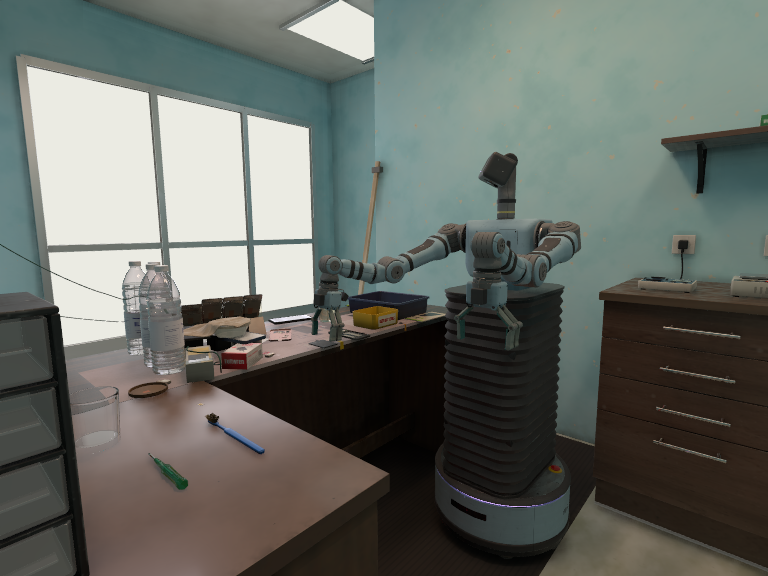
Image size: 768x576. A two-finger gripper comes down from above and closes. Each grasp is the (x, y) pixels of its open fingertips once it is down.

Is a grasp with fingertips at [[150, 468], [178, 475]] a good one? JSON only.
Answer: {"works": false, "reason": "finger_hits_object"}

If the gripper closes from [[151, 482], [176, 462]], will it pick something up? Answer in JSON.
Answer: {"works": true}

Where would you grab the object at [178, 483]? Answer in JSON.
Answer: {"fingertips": [[157, 479], [180, 469]]}

